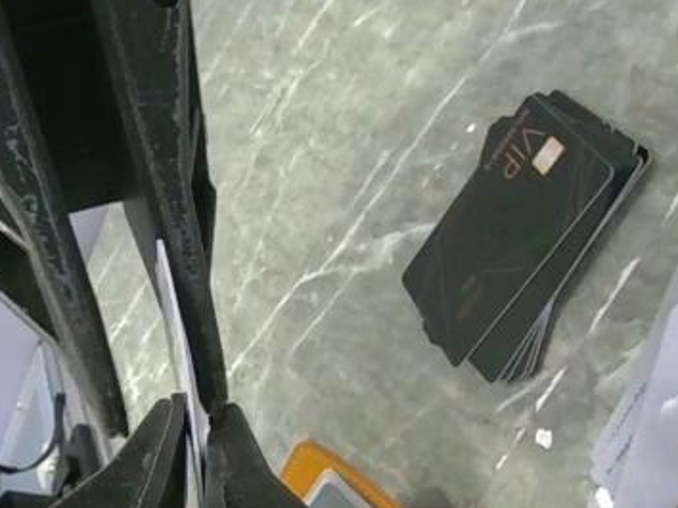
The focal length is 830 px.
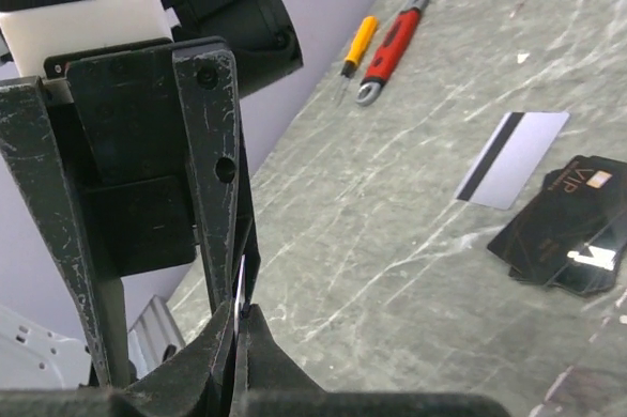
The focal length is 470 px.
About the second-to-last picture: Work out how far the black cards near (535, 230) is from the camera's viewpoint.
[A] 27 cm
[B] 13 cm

[A] 27 cm

